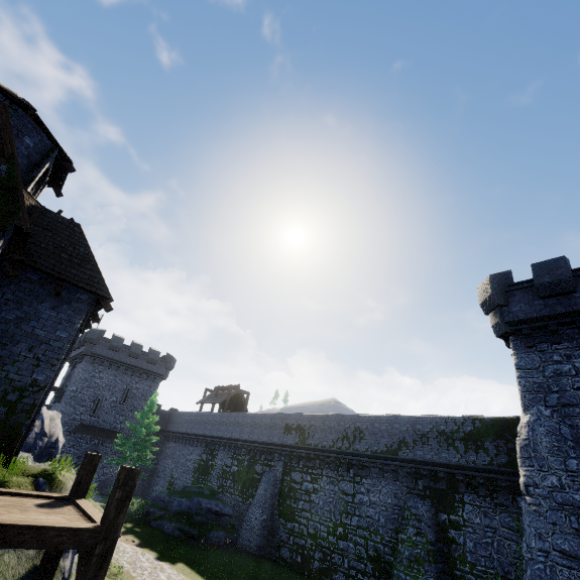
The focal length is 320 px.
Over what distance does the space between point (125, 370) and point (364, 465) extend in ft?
107

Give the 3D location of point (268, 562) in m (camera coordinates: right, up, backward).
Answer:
(-1.54, -19.22, -22.61)

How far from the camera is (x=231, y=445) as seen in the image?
33524mm

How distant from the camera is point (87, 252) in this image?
41.7 feet

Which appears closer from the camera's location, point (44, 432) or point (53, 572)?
point (53, 572)

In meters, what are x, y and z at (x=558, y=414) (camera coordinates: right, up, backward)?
(11.31, -5.26, -13.95)

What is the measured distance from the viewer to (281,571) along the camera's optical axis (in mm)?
20997

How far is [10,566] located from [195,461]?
1316 inches

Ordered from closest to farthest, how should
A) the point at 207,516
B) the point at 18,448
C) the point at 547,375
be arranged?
the point at 18,448 → the point at 547,375 → the point at 207,516

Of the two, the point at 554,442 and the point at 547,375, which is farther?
the point at 547,375

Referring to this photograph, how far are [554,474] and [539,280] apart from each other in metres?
8.38

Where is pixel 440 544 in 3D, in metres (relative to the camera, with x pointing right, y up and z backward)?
(7.92, -13.48, -17.25)

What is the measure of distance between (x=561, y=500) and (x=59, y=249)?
20.9m

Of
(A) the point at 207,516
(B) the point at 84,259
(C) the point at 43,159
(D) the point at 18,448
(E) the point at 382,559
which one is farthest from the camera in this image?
(A) the point at 207,516

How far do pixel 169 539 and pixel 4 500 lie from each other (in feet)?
69.4

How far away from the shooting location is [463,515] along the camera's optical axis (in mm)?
17186

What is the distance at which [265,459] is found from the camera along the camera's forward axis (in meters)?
29.1

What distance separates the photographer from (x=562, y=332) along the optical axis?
15.1 meters

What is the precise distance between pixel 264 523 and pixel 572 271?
26293mm

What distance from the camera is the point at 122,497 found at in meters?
6.25

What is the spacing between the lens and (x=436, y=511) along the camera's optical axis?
714 inches

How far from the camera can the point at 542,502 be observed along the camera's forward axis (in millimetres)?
12596
